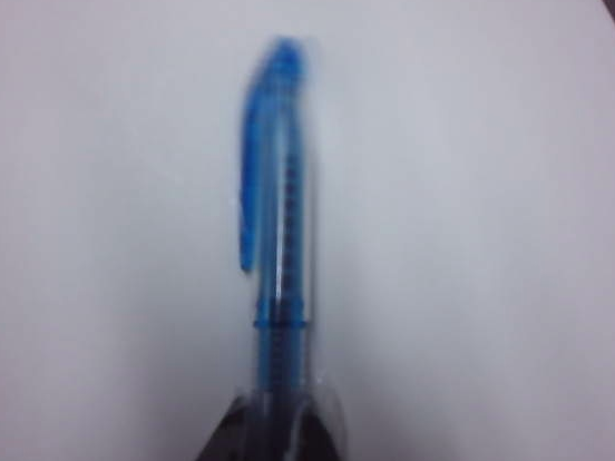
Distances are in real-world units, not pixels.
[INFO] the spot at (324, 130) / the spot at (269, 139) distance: 1.5 cm.
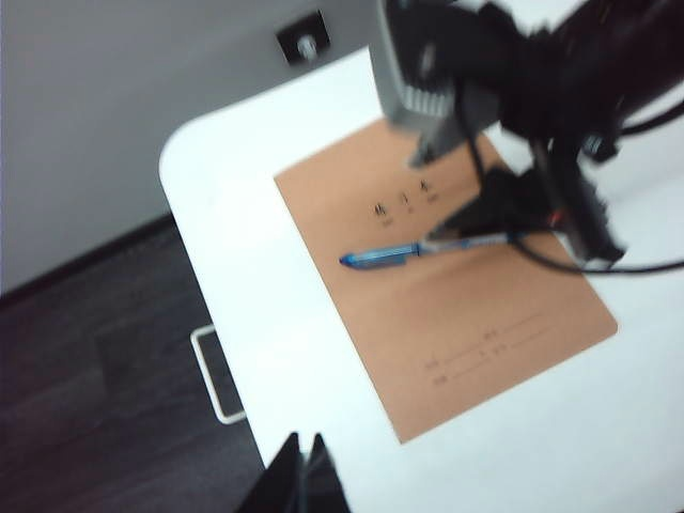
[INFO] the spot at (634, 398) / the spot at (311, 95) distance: 36.3 cm.
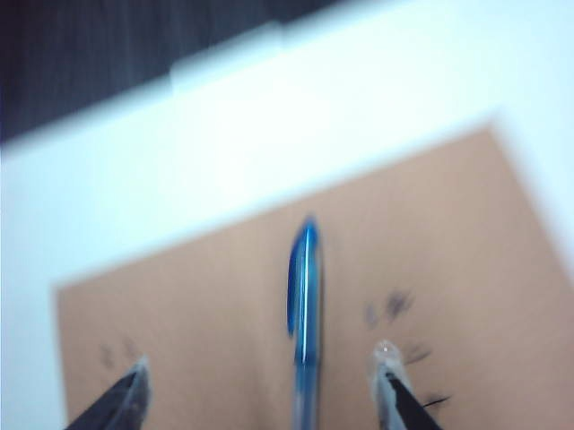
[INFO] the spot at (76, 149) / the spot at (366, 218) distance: 18.7 cm.
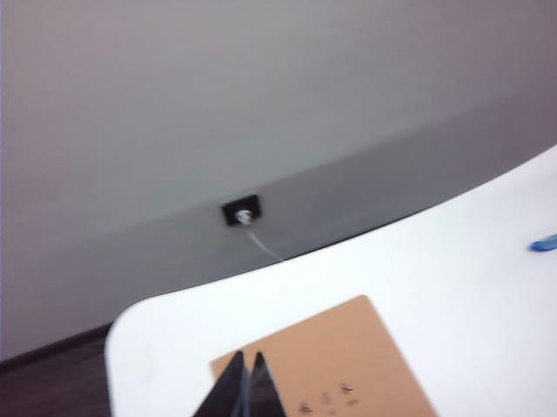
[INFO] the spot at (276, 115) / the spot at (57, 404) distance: 96.9 cm.
